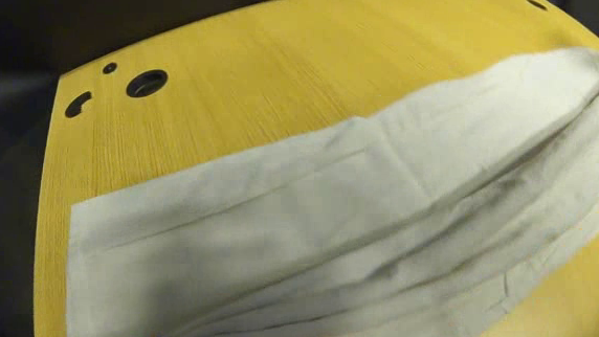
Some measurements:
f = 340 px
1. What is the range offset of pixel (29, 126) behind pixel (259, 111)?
~8.5cm
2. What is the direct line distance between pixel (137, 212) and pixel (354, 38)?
~33.3cm
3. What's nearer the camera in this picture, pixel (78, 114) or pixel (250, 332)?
pixel (250, 332)
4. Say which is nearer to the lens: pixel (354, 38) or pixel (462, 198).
pixel (462, 198)
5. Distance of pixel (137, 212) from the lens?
~23.1cm
